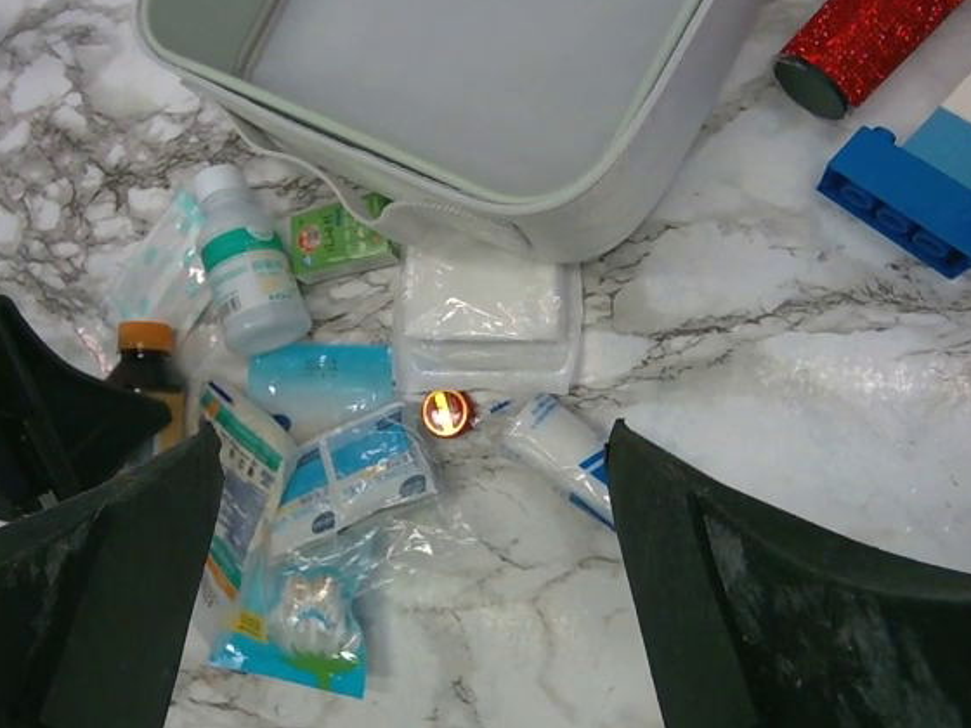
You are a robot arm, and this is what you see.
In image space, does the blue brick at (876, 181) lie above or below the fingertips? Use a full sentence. The blue brick at (876, 181) appears above the fingertips in the picture.
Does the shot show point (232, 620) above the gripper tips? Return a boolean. False.
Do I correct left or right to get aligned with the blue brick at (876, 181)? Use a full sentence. Aligning the TCP with the blue brick at (876, 181) requires a shift to the right.
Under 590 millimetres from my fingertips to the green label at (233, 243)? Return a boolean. True
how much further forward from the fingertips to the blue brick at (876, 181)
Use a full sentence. Only counting the approach direction, the blue brick at (876, 181) is forward of the fingertip plane by 13.3 centimetres.
